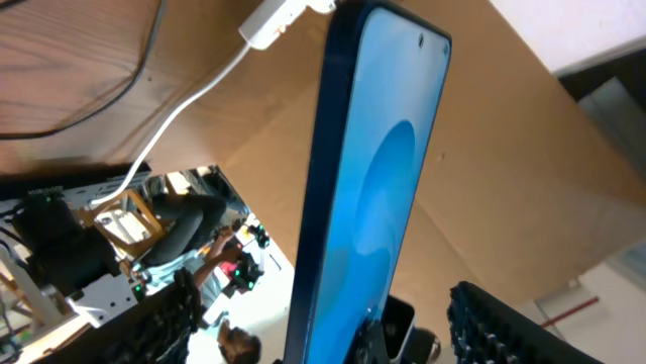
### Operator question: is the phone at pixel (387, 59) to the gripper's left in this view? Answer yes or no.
No.

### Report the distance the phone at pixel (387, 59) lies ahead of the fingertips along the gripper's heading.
1.0 cm.

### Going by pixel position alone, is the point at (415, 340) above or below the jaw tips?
Below.

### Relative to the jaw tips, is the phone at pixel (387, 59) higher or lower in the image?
Higher.

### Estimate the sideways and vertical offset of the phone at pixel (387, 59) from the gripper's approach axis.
Right by 1.5 cm, up by 6.4 cm.

